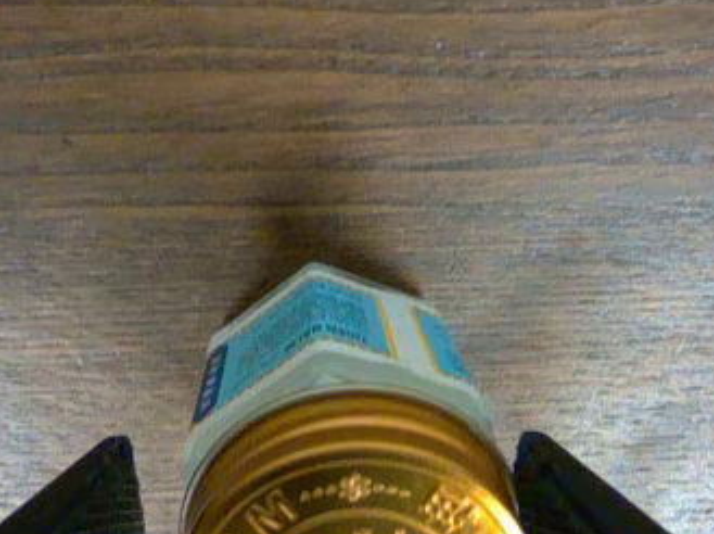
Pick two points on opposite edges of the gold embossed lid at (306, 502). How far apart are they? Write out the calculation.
True size ≈ 3.7 cm
Edges: (187, 502), (513, 502)
Size in the image = 513 − 187 = 326 px
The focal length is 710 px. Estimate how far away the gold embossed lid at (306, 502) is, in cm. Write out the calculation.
Depth = focal length × true size / size in the image = 710 × 3.7 / 326 = 8.1 cm
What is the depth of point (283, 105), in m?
0.116
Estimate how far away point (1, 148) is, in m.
0.117
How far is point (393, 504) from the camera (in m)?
0.075
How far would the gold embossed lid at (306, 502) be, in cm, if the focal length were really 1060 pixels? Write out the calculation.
Depth = focal length × true size / size in the image = 1060 × 3.7 / 326 = 12.0 cm
